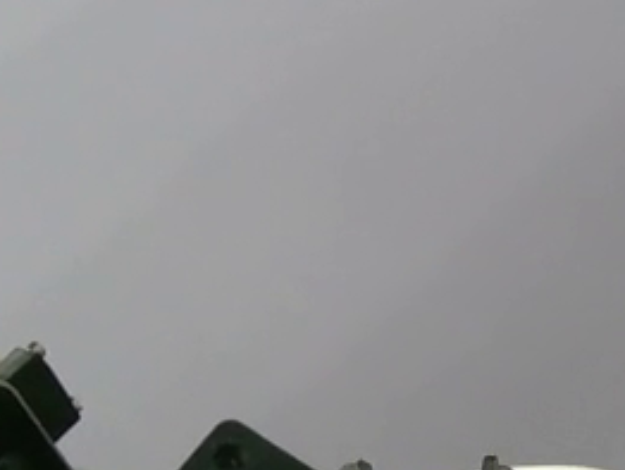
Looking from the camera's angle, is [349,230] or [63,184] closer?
[63,184]

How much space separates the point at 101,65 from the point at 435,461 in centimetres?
38.0

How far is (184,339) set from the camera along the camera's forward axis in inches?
27.24

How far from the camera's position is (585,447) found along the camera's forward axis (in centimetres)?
75.3

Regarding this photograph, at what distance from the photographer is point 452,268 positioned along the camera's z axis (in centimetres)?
74.2

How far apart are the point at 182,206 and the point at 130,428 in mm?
162

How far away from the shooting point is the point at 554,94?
30.51 inches

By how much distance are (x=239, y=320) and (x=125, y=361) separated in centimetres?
8.5

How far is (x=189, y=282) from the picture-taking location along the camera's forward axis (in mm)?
696

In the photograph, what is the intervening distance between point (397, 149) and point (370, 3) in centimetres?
11.2

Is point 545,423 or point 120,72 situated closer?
point 120,72

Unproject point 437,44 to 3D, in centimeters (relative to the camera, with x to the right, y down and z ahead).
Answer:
(10.0, -14.9, 75.5)

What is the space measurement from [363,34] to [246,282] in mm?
211

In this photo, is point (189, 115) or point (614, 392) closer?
point (189, 115)

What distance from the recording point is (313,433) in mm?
706

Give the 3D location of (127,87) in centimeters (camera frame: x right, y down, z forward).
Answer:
(-12.6, -10.1, 69.8)

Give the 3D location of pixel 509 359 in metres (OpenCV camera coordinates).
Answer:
(0.159, 0.100, 0.745)

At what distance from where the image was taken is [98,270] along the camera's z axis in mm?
683

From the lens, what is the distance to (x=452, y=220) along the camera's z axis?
2.446ft

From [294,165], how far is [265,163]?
21mm

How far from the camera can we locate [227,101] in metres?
0.71
